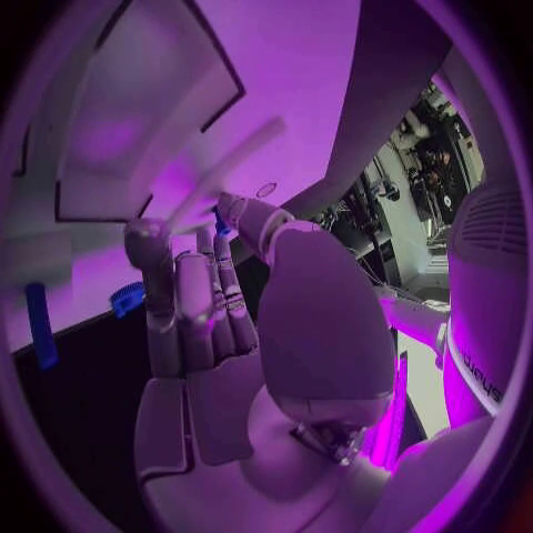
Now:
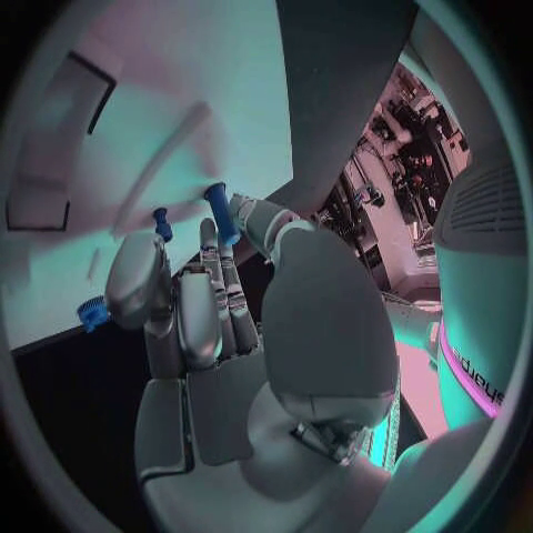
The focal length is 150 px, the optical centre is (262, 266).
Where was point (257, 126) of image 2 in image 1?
[311, 137]
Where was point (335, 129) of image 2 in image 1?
[367, 137]
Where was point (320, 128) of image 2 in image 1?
[356, 137]
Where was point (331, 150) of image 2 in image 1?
[360, 153]
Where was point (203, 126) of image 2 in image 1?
[274, 135]
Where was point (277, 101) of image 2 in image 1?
[331, 118]
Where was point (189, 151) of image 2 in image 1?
[257, 155]
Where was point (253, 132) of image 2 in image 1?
[307, 142]
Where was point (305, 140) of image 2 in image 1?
[342, 147]
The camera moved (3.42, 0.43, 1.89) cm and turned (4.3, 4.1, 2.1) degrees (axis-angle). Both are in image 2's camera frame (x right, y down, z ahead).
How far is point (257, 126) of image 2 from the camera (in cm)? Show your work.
Same point in image 1: (311, 137)
Lens distortion: too large to triangulate
Depth ≈ 9.3 cm
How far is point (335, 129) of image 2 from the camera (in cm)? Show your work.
Same point in image 1: (367, 137)
Lens distortion: too large to triangulate
Depth ≈ 14.3 cm
